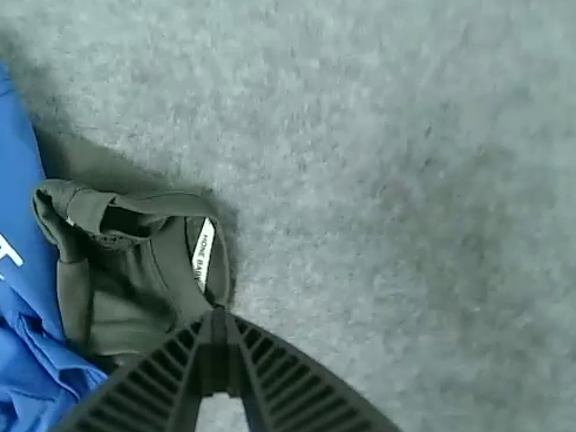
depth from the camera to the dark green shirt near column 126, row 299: 27.6 cm
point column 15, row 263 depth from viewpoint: 25.2 cm
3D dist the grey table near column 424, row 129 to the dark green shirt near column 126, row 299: 19.5 cm
